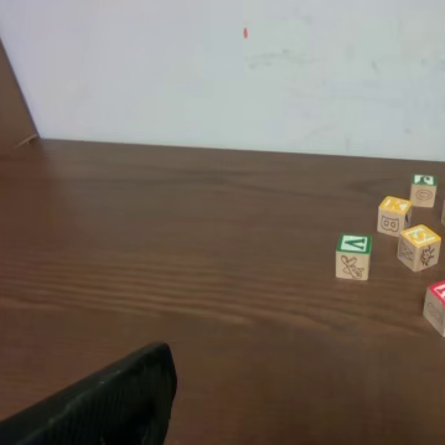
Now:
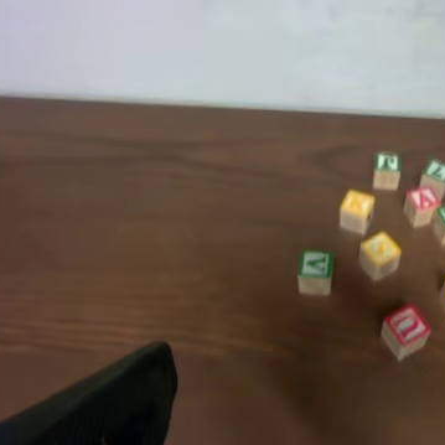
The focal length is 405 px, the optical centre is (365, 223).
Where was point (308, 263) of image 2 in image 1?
[346, 242]
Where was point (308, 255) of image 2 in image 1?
[345, 237]
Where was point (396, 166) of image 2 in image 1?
[431, 182]
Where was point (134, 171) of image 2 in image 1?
[184, 187]
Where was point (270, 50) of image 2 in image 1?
[318, 96]
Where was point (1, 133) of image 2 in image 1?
[75, 161]
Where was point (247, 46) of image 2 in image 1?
[298, 92]
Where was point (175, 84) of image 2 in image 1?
[231, 129]
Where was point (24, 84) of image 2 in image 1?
[103, 131]
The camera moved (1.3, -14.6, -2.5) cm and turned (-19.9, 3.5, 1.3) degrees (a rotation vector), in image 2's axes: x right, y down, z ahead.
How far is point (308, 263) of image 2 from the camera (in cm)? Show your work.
Same point in image 1: (346, 242)
Lens distortion: small
Corrected for the turn = (346, 242) rotated by (19.9, -3.5, -1.3) degrees = (318, 98)
Shift in y = 98 - 263 = -165 px
Pixels from centre = 98 - 223 = -125 px
Depth = (focal length × move down - pixels from centre × move ahead) / shift = (405 × (-14.6) - (-125) × (-2.5)) / (-165) = (-5913 - 312.5) / (-165) = -6225.5 / (-165) = 37.7 cm
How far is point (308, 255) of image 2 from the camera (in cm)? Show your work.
Same point in image 1: (345, 237)
Lens distortion: small
Corrected for the turn = (345, 237) rotated by (19.9, -3.5, -1.3) degrees = (317, 92)
Shift in y = 92 - 255 = -163 px
Pixels from centre = 92 - 223 = -131 px
Depth = (focal length × move down - pixels from centre × move ahead) / shift = (405 × (-14.6) - (-131) × (-2.5)) / (-163) = (-5913 - 327.5) / (-163) = -6240.5 / (-163) = 38.3 cm
